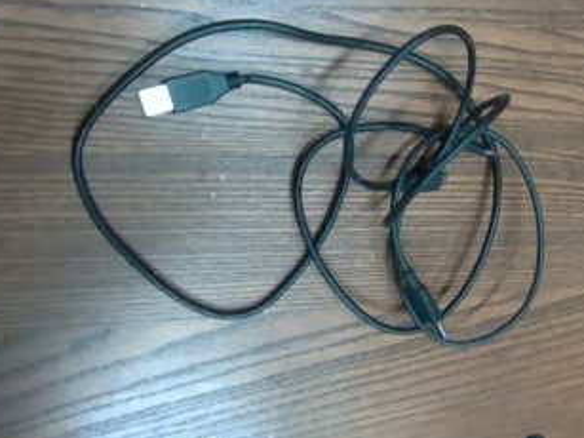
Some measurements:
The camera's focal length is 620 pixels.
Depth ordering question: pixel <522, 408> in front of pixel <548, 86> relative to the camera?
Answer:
No.
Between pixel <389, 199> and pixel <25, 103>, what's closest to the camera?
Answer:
Pixel <25, 103>.
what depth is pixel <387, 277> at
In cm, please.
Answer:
36.6 cm.
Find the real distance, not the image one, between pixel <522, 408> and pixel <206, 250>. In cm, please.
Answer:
25.2 cm.
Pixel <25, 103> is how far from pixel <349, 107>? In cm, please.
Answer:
15.5 cm.
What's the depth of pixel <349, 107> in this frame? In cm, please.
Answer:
33.5 cm.
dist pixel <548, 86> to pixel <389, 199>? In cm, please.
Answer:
11.8 cm.
